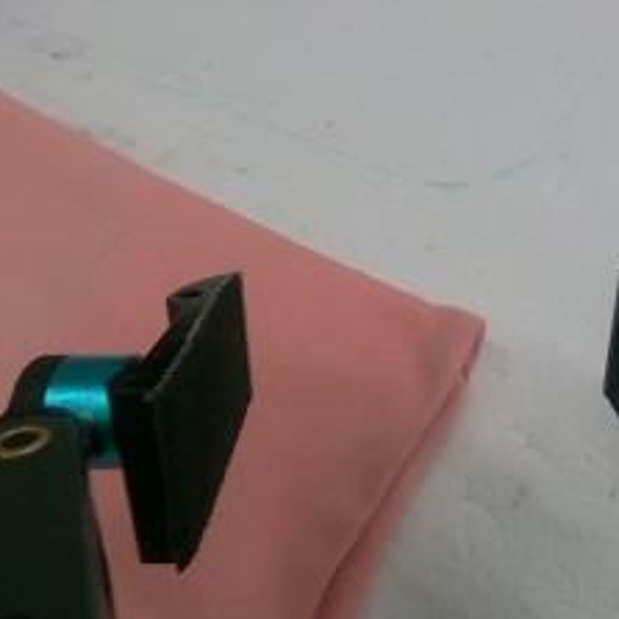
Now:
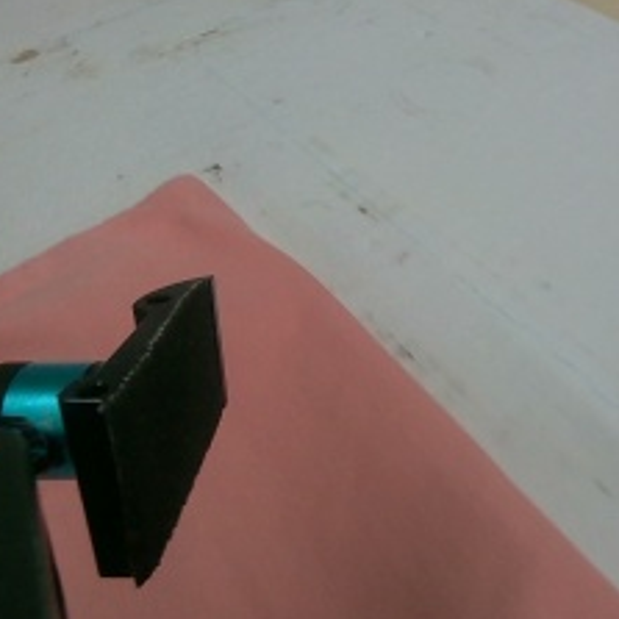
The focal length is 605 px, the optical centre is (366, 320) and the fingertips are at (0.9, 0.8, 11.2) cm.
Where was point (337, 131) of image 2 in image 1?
[38, 11]
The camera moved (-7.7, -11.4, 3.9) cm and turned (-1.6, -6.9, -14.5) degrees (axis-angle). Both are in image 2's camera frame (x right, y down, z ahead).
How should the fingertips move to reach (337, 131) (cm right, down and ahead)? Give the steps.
In image 1: (38, 11)
Lens distortion: small
With the camera's turn undone = (38, 11) rotated by (1.6, 6.9, 14.5) degrees = (207, -57)
Parallax in y = -57 - 131 = -188 px
Pixels from centre = -57 - 320 = -377 px
Depth = (focal length × move down - pixels from centre × move ahead) / parallax = (605 × (-11.4) - (-377) × 3.9) / (-188) = (-6897 - (-1470.3)) / (-188) = -5426.7 / (-188) = 28.9 cm
Right of the camera = (x - centre x) × depth / focal length = (337 - 366) × 28.9 / 605 = -1.4 cm
Down from the camera = (y - centre y) × depth / focal length = (131 - 320) × 28.9 / 605 = -9.0 cm
Offset = (right, down, depth) - fingertips = (-1.4, -9.0, 28.9) - (0.9, 0.8, 11.2) = (-2.3, -9.8, 17.7) cm
Would the fingertips close on that exact spot? no
